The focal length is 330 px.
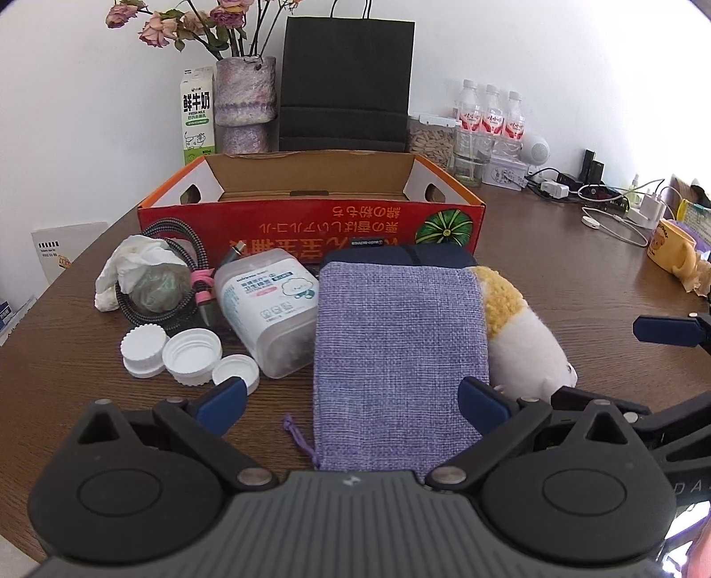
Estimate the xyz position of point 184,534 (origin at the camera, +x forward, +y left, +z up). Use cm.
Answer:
(3.9, 2.8, -3.9)

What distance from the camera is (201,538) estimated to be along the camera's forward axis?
0.04 m

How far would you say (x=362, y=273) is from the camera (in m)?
0.20

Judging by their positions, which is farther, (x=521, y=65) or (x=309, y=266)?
(x=521, y=65)

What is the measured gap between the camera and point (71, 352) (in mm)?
198

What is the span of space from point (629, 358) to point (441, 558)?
0.32 m

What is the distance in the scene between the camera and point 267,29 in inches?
20.84

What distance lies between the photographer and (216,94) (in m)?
0.56

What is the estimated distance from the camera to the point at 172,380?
0.19m

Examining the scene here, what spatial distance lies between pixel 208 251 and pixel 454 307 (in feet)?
0.72

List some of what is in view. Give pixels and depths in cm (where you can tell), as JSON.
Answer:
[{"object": "open red cardboard box", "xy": [311, 222], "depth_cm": 28.1}, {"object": "black paper bag", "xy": [347, 85], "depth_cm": 55.2}, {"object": "dark blue case", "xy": [400, 256], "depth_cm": 26.1}, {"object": "yellow mug", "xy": [671, 249]}, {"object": "milk carton", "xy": [198, 116], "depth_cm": 57.3}, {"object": "purple cloth pouch", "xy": [396, 356], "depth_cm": 18.0}]

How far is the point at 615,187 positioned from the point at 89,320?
49.06 inches

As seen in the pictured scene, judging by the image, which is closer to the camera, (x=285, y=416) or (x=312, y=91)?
(x=285, y=416)

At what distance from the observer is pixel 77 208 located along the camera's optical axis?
2.441 ft

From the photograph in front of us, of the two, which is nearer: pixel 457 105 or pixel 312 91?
pixel 312 91

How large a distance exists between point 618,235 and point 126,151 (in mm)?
1185

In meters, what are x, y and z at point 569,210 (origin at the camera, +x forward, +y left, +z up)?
(0.580, -0.459, 0.184)

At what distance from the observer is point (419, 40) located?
571 mm
